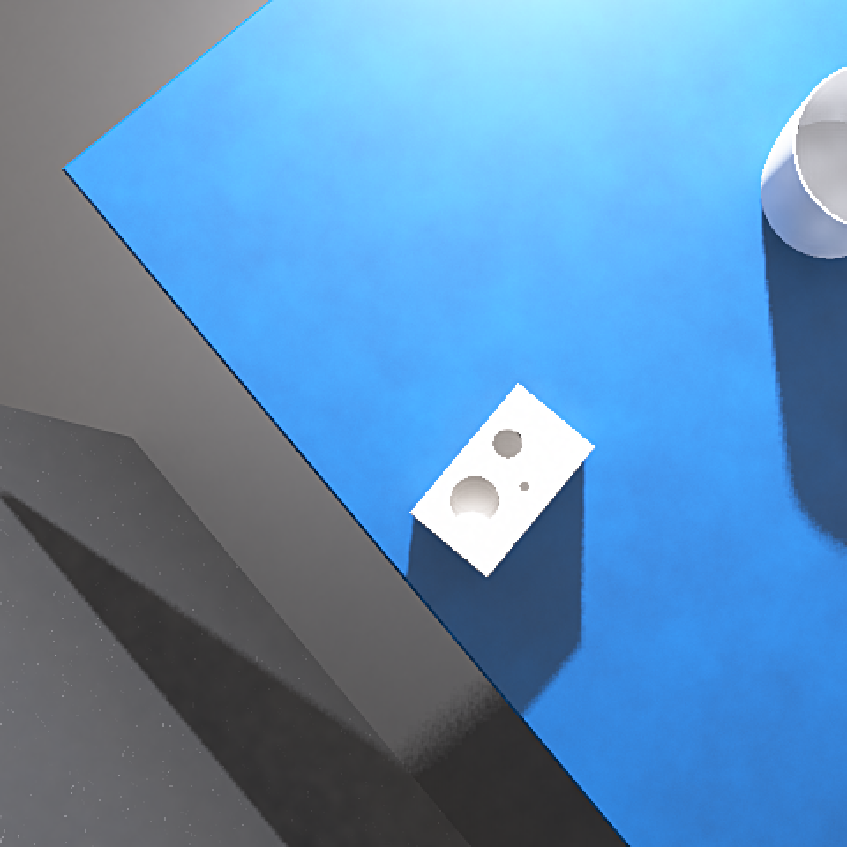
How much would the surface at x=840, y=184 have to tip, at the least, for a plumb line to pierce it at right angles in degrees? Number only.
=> 0
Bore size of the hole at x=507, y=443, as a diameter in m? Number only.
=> 0.018
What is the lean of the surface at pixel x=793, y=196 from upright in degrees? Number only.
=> 1
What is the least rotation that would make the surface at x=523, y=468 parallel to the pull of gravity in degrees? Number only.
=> 90
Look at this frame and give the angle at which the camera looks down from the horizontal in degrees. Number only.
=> 86
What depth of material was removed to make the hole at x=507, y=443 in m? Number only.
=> 0.018
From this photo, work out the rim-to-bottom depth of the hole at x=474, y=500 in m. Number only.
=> 0.013
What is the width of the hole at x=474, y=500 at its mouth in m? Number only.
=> 0.029
